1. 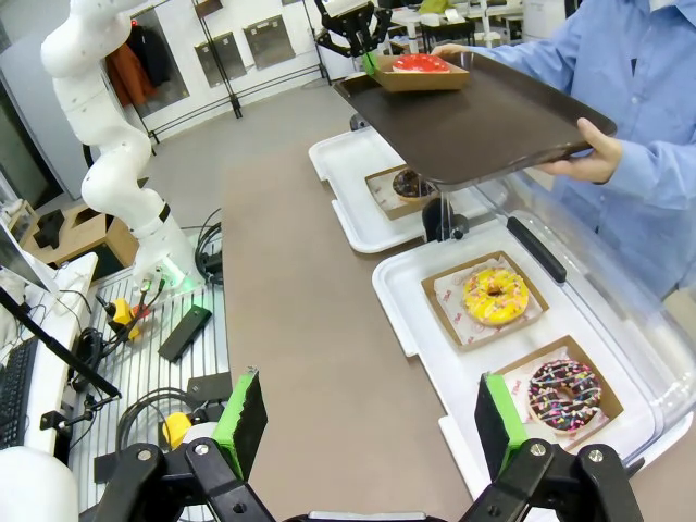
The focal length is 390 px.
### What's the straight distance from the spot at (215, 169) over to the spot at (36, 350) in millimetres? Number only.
2442

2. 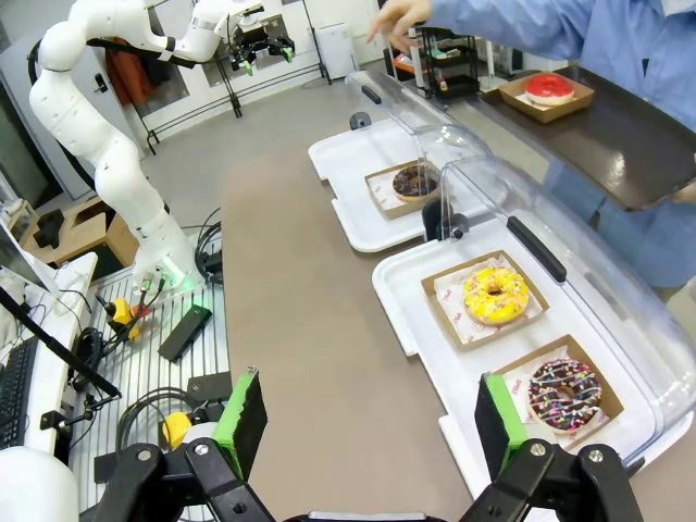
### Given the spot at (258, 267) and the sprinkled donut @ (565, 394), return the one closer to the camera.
sprinkled donut @ (565, 394)

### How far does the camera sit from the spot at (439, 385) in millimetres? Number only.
470

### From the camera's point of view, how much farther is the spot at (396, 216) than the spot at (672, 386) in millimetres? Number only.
378

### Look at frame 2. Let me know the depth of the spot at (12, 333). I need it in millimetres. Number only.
858

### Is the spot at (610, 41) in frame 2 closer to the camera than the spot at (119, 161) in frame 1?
yes

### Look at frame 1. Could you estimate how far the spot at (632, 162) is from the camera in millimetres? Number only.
363

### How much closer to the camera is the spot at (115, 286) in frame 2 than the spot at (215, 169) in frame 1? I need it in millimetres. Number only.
1878

